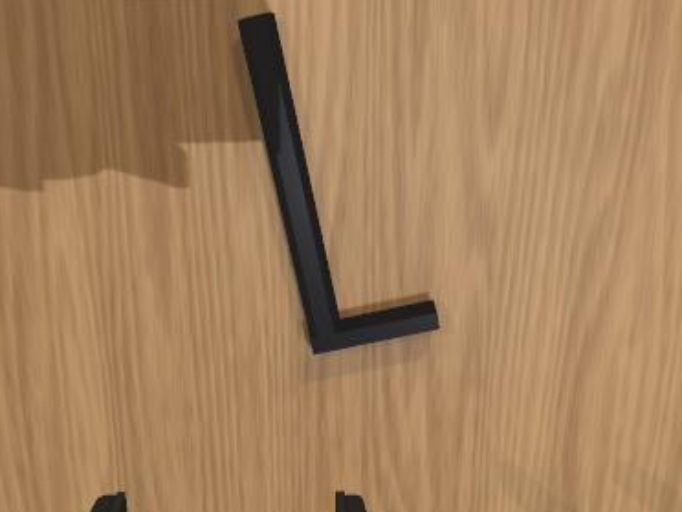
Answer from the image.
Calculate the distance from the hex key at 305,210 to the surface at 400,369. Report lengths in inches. 2.2 inches
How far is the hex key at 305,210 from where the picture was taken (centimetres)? 19.8 centimetres
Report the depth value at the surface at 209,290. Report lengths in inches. 8.3 inches
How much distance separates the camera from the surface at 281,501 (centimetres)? 23.6 centimetres
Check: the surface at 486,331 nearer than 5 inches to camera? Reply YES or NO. NO
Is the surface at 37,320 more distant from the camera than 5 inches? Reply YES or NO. YES
